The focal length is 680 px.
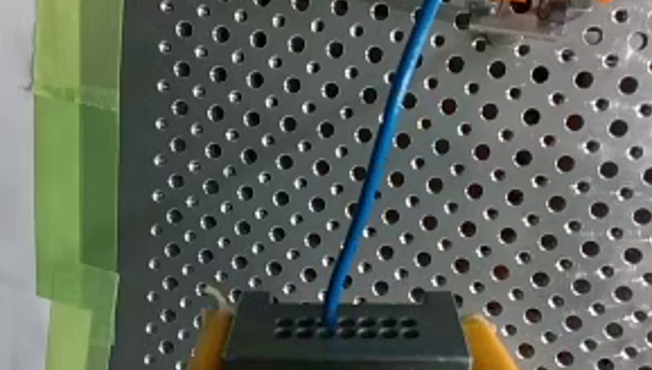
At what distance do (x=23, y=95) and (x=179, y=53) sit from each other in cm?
9.6

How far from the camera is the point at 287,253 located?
0.37 metres

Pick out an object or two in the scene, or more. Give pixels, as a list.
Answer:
- blue cable (375, 174)
- connector (346, 337)

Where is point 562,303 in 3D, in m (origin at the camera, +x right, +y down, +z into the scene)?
(0.122, 0.061, 0.346)

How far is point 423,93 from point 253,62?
88 millimetres

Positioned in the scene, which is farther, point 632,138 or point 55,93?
point 55,93

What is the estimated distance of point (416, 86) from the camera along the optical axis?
0.34 meters

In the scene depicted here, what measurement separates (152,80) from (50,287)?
142 millimetres

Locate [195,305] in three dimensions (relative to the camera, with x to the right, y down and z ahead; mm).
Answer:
(-75, 69, 387)

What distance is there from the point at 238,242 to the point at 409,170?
103mm

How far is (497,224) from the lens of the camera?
34.4 centimetres

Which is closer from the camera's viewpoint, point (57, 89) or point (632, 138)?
point (632, 138)

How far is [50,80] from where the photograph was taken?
0.38 metres

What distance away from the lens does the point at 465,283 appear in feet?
1.16

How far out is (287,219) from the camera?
367 mm

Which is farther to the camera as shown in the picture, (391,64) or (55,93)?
(55,93)

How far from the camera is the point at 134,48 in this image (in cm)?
36.8

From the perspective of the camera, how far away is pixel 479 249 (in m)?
0.35
